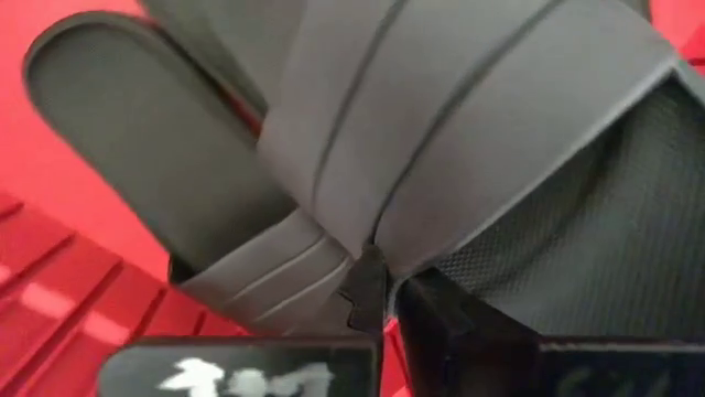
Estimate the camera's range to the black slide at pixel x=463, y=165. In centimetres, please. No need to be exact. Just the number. 9
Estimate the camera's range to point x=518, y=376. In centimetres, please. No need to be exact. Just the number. 4
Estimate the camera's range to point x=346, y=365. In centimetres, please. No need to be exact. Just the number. 3
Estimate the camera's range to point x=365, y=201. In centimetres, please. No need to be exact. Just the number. 12
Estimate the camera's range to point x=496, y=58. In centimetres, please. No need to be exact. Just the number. 9
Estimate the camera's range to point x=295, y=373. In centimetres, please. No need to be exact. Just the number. 4
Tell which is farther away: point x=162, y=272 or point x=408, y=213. point x=162, y=272
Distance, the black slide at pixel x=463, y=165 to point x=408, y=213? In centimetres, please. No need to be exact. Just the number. 2
